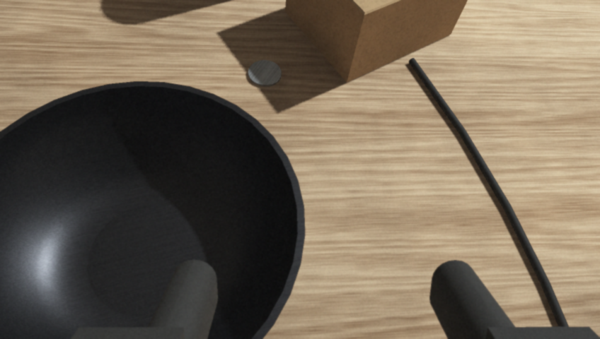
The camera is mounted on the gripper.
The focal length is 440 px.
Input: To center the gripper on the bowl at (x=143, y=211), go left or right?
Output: left
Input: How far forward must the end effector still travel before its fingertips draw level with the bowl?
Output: about 0.08 meters
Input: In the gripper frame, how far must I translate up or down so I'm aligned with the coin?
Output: up: 0.05 meters
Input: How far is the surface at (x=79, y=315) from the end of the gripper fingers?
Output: about 0.12 meters
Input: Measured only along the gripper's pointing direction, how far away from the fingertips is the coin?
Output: about 0.15 meters
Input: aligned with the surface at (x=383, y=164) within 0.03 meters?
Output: no
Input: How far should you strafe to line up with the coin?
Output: left: 0.03 meters
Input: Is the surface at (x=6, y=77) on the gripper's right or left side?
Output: left
